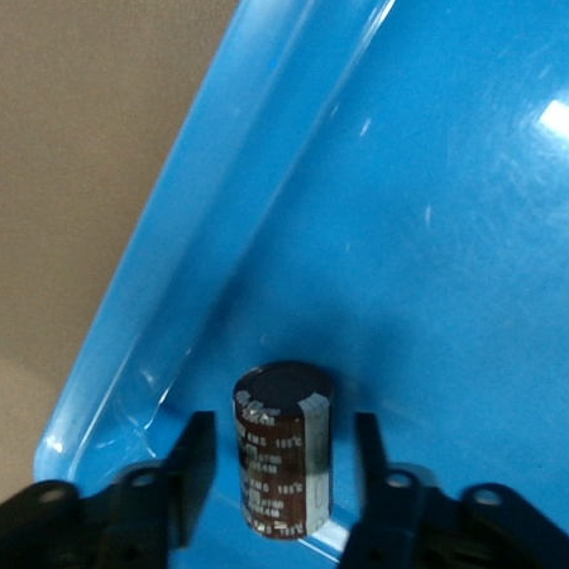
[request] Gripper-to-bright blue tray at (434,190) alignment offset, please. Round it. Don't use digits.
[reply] Right by four centimetres, up by nine centimetres
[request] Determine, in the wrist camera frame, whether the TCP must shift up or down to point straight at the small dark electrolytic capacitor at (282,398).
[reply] Up
